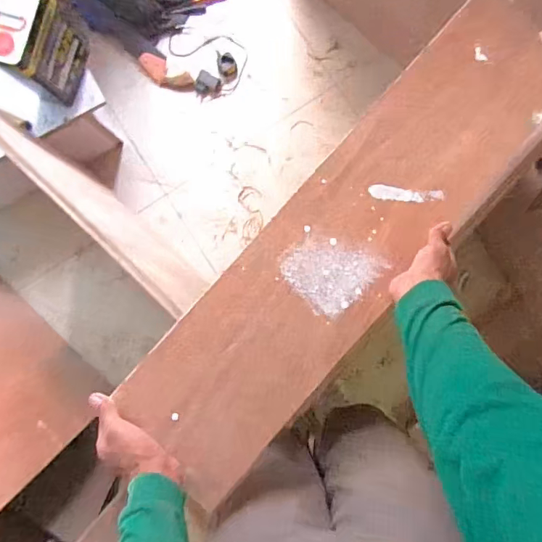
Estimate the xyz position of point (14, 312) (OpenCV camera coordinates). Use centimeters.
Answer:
(-71.3, 11.4, 130.5)

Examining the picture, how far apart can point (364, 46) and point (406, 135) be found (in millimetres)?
891

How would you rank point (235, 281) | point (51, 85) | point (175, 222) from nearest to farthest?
point (235, 281)
point (51, 85)
point (175, 222)

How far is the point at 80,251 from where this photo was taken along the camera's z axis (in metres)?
1.43

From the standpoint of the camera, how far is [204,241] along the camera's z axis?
4.535 ft

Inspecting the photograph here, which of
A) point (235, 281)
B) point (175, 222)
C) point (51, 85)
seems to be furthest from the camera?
point (175, 222)

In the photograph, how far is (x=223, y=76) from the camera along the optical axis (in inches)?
54.63

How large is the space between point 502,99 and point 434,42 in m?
0.14

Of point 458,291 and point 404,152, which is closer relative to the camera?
point 404,152

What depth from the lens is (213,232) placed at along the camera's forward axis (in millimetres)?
1388

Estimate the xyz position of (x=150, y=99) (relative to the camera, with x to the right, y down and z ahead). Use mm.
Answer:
(-363, -519, 1395)

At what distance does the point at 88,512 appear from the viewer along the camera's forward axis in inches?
46.26

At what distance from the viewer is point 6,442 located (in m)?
1.11

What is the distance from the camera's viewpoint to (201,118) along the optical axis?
1.40 m

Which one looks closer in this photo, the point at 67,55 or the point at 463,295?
the point at 67,55

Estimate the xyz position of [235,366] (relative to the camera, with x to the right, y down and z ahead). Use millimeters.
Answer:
(-49, 130, 661)

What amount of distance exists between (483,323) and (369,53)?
34.90 inches

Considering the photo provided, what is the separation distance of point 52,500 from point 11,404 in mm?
246

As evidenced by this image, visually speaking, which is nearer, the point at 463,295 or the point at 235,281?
the point at 235,281

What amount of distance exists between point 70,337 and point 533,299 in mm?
1341

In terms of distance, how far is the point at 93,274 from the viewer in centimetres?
141.6

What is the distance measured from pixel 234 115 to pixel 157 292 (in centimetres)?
80.2

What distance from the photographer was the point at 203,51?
1.39 m
